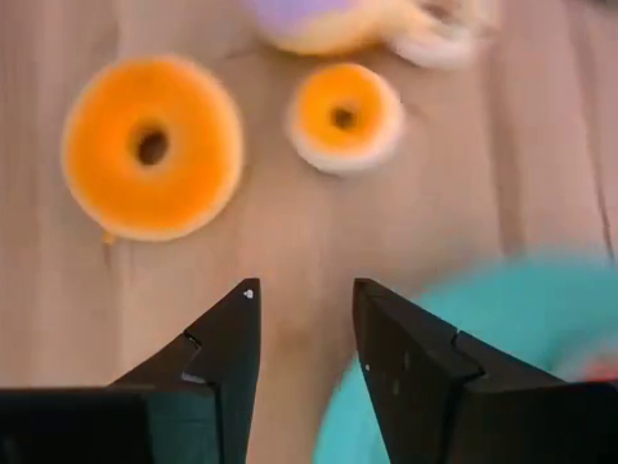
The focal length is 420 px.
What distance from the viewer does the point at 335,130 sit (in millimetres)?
181

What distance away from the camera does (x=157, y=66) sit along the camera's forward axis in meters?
0.169

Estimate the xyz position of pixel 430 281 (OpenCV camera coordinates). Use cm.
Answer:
(5.4, 2.2, 19.4)

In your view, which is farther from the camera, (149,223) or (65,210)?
(65,210)

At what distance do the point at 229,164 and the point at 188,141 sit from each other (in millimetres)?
19

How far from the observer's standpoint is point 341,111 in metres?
0.184

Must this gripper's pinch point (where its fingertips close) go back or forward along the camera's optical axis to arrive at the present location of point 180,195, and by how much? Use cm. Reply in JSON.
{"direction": "forward", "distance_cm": 5.8}

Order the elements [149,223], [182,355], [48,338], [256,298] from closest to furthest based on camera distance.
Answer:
[182,355], [256,298], [149,223], [48,338]

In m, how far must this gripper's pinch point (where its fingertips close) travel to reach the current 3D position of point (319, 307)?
0.086

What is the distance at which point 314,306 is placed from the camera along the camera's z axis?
0.194 metres

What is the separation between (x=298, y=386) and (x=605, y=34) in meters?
0.214

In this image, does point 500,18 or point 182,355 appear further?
point 500,18

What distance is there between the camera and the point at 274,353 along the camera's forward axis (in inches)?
7.59

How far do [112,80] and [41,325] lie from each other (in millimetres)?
123

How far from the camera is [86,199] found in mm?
165

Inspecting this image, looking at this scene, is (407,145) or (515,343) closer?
(515,343)

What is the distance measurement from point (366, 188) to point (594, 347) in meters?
0.113

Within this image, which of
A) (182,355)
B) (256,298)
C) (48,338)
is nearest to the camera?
(182,355)

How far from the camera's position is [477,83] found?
0.200m

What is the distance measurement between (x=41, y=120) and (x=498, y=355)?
0.741 ft

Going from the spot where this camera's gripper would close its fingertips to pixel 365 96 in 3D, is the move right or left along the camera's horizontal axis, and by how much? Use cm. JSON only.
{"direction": "right", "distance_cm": 2.2}

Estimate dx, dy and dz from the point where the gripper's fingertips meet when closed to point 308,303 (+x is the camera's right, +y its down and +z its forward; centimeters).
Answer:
(-0.2, 1.5, 8.4)

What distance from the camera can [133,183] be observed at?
16.8 cm

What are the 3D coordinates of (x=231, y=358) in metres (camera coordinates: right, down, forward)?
(-0.012, 0.020, 0.065)

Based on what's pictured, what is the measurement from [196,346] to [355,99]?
142mm

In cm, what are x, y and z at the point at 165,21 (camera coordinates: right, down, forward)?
(-7.3, -10.7, 20.5)

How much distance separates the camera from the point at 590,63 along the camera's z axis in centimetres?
20.0
